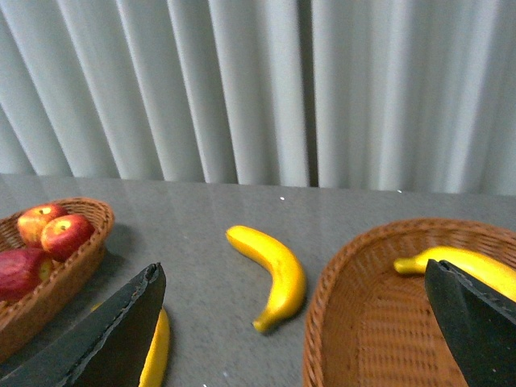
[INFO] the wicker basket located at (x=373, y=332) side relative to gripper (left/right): right
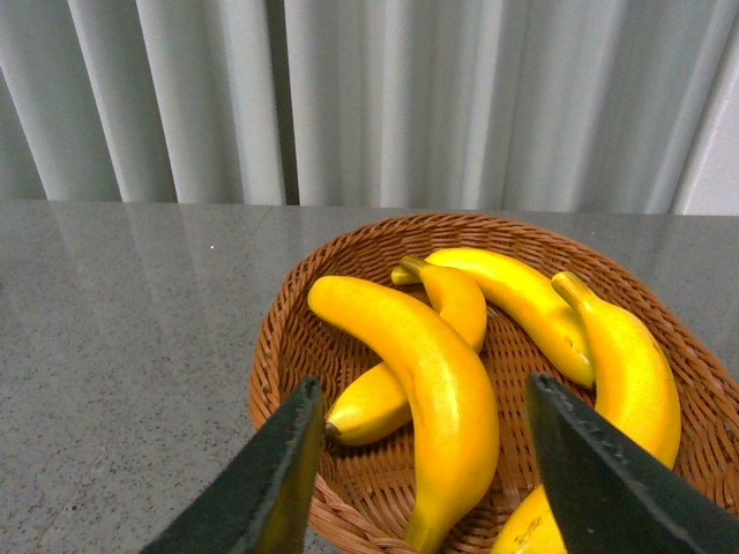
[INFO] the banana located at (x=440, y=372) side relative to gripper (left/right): right
